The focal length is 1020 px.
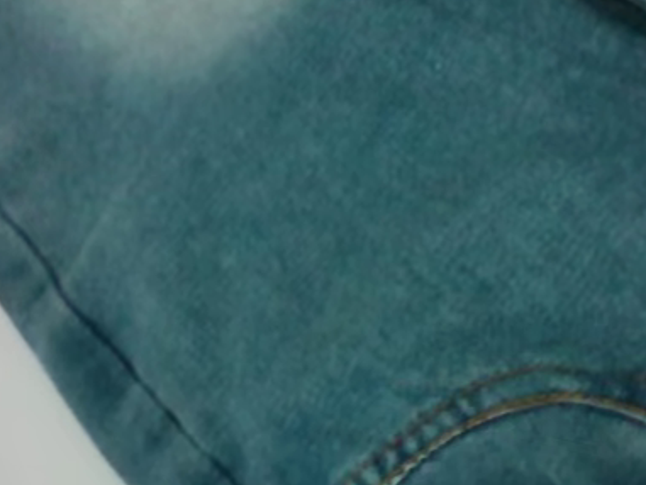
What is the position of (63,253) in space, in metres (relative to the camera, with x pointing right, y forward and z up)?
(-0.076, 0.308, -0.003)

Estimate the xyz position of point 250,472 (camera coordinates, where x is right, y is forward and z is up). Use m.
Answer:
(-0.018, 0.255, -0.057)

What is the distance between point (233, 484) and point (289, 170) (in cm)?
8.4

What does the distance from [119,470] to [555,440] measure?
4.66 inches

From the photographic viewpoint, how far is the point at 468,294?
24.0 cm

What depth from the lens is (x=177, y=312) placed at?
0.279 meters

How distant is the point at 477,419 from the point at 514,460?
0.043 ft

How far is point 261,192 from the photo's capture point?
28.0cm

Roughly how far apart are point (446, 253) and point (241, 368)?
6.2cm

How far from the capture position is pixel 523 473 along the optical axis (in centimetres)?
22.3

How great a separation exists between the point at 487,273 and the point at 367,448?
0.166 feet

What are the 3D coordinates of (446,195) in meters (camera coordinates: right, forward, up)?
(0.031, 0.255, 0.012)

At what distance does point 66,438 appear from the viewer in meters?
0.287

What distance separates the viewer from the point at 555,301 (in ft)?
0.756

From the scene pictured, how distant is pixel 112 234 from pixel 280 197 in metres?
0.054

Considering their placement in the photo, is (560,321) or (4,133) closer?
(560,321)

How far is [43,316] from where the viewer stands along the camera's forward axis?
30.4cm

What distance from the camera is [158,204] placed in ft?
0.965

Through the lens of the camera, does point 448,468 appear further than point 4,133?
No

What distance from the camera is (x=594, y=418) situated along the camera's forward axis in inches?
8.65
